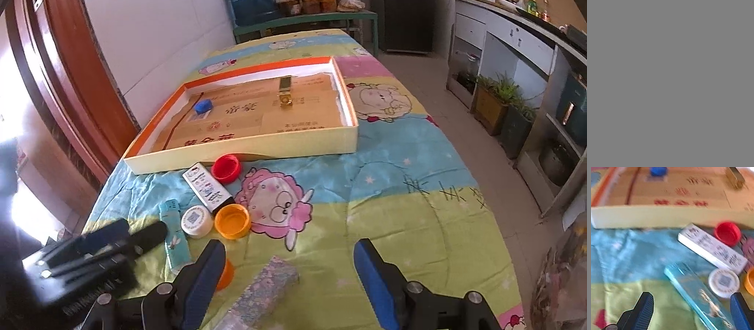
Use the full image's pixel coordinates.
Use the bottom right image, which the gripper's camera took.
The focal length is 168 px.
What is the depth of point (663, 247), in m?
0.181
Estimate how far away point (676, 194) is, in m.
0.241
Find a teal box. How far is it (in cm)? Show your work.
Pixel: (699, 301)
Edges: (690, 307), (710, 291)
Apparent size = √((710 − 690)² + (307 − 291)²) = 26 px
Physical size ≈ 2.2 cm
Depth = focal length × physical size / apparent size = 168 × 2.2 / 26 = 14.2 cm
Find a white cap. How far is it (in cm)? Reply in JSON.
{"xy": [723, 283], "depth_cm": 15.0}
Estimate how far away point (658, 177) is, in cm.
26.4
